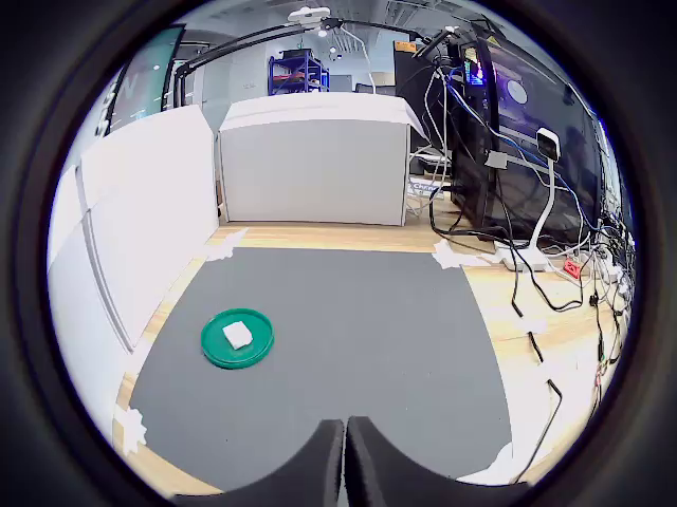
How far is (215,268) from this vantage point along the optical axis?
0.416m

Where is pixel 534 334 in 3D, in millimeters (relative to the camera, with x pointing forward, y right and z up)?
(278, 242, -91)

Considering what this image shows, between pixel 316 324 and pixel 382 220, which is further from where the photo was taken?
pixel 382 220

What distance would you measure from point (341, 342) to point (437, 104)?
1.722 feet

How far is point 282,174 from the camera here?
492 mm

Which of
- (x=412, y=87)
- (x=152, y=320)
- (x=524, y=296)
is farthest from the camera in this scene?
(x=412, y=87)

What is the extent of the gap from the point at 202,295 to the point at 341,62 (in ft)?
16.695

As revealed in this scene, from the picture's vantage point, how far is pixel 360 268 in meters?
0.411

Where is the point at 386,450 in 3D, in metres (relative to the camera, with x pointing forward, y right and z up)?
(0.052, 0.010, -0.042)

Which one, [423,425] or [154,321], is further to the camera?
[154,321]

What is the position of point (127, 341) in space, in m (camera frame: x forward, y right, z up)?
(0.243, -0.264, -0.099)

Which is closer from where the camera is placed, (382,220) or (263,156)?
(263,156)

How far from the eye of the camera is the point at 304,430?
0.677ft

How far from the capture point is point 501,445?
160 mm

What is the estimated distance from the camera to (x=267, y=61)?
2827 mm

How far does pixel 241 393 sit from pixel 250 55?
403.5 cm

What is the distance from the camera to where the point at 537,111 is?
1.062 ft

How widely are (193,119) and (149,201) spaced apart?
6.84 inches

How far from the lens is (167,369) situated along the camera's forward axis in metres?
0.245

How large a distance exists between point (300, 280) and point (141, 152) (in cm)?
29.6

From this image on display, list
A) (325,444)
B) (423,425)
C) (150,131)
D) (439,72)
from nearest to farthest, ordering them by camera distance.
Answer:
(325,444) < (423,425) < (150,131) < (439,72)

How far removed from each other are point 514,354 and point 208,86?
151.22 inches

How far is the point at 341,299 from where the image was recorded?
35.6cm
